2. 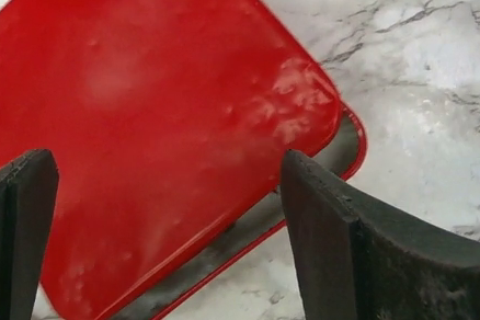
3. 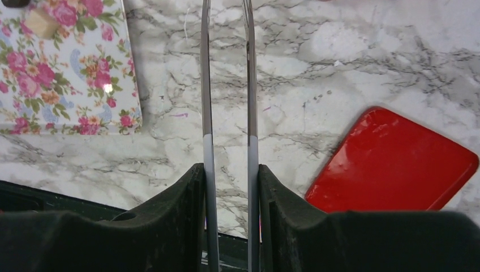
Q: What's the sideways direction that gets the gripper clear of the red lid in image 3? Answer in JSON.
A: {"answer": "left"}
